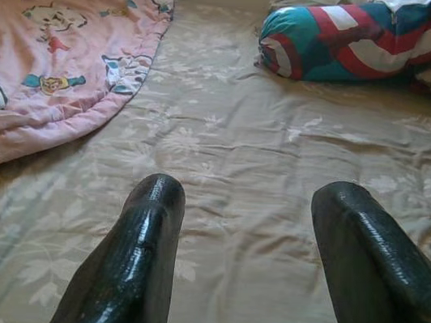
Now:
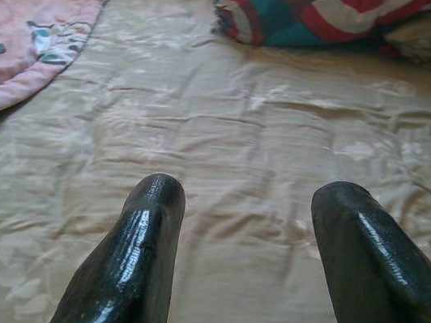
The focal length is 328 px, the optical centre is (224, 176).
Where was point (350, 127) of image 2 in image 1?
[377, 161]
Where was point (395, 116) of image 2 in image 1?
[420, 152]
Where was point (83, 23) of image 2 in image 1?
[145, 56]
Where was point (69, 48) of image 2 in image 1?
[135, 79]
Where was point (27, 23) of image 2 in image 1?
[101, 57]
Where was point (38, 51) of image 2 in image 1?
[110, 82]
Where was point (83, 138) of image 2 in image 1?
[149, 161]
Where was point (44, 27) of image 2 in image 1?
[114, 60]
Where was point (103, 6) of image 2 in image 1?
[160, 39]
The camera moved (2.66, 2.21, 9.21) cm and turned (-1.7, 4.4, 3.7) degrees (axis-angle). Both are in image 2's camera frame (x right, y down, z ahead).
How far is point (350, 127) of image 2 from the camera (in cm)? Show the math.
In image 1: (377, 161)
Lens distortion: small
With the camera's turn undone = (377, 161) rotated by (1.7, -4.4, -3.7) degrees = (346, 143)
Parallax in y = 143 − 127 = 16 px
Pixels from centre = 143 − 176 = -33 px
Depth = (focal length × move down − pixels from centre × move ahead) ÷ parallax = (328 × 2.21 − (-33) × 9.21) ÷ 16 = (724.88 − (-303.93)) ÷ 16 = 1028.81 ÷ 16 = 64.3 cm
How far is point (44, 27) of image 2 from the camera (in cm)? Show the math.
In image 1: (114, 60)
Lens distortion: small
With the camera's turn undone = (114, 60) rotated by (1.7, -4.4, -3.7) degrees = (76, 54)
Parallax in x = 76 − 44 = 32 px
Pixels from centre = 76 − 224 = -148 px
Depth = (focal length × move right − pixels from centre × move ahead) ÷ parallax = (328 × 2.66 − (-148) × 9.21) ÷ 32 = (872.48 − (-1363.08)) ÷ 32 = 2235.56 ÷ 32 = 69.9 cm
